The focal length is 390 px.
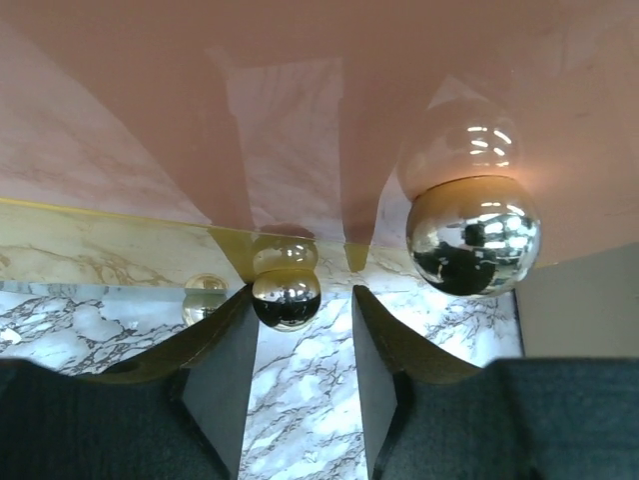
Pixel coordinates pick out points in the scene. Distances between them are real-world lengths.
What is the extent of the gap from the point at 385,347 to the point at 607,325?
1.197 ft

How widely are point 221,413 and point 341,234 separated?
0.06 m

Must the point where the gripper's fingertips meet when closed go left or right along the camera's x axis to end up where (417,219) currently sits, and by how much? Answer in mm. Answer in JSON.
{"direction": "right", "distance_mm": 24}

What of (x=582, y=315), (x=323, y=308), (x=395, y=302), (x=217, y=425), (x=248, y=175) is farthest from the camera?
(x=582, y=315)

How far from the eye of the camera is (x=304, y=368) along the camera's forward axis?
27.9 cm

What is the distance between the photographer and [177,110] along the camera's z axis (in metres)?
0.05

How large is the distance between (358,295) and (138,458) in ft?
0.28

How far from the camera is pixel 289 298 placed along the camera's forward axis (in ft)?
0.41

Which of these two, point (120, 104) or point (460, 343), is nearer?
point (120, 104)

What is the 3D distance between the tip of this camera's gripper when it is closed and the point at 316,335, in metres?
0.15

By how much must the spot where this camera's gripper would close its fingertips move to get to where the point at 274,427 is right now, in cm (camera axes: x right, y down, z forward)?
(-2.6, 10.2, 10.8)

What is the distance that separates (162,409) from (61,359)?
0.17 m

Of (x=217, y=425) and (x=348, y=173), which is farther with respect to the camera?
(x=217, y=425)

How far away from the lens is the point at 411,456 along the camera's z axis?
7.0 cm

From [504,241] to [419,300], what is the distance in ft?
1.02

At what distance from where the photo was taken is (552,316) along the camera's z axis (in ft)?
1.32

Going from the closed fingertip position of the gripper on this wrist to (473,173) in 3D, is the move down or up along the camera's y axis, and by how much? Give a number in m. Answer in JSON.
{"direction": "up", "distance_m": 0.032}

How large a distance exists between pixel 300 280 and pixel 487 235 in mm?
75

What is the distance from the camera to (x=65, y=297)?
0.21m

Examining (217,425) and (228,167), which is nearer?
(228,167)

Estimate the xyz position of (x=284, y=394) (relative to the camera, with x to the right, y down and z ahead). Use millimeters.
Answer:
(-27, 102, 267)

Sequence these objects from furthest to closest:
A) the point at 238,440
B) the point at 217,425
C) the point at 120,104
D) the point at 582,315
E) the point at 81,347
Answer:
the point at 582,315, the point at 81,347, the point at 238,440, the point at 217,425, the point at 120,104

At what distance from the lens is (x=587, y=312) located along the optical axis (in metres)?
0.37

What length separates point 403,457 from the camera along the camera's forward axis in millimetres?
75

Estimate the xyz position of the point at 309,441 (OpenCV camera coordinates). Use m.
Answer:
(-0.010, 0.136, 0.270)

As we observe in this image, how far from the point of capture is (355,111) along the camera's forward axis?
2.09 inches

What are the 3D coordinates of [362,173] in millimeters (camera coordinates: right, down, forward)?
(7, -13, 70)
